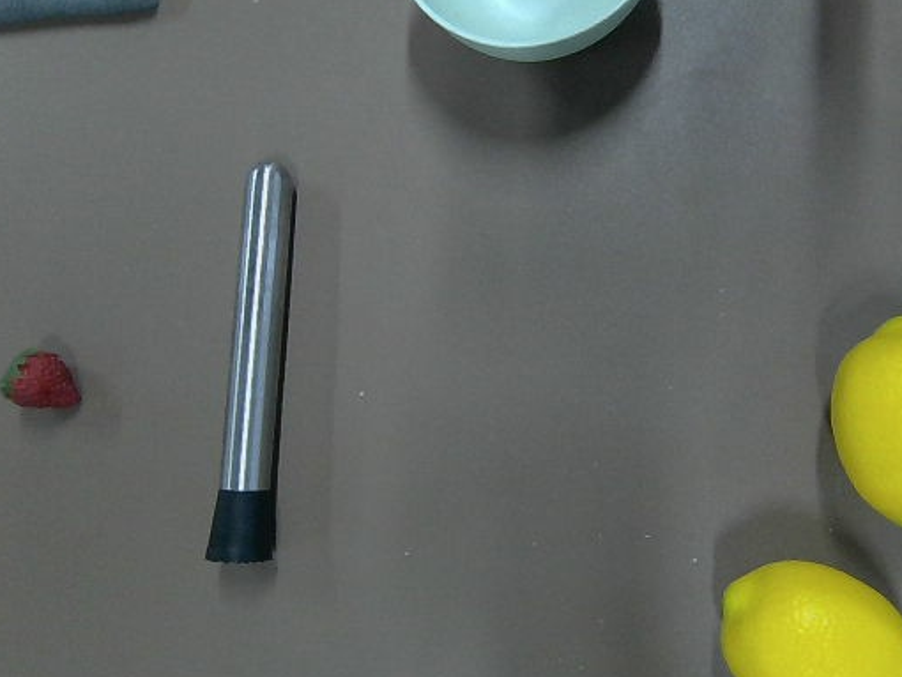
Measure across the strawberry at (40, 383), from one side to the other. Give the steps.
Real span ≈ 3.0 cm
Opposite edges: (40, 350), (40, 407)
Span in the image = 407 - 350 = 57 px
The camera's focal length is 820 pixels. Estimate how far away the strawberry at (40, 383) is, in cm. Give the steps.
Depth = focal length * real span / span in the image = 820 * 3.0 / 57 = 43.2 cm
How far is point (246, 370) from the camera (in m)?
0.415
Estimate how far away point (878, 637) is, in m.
0.324
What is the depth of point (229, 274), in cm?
44.6
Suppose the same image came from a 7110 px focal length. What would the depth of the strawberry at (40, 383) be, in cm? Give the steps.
Depth = focal length * real span / span in the image = 7110 * 3.0 / 57 = 374.2 cm
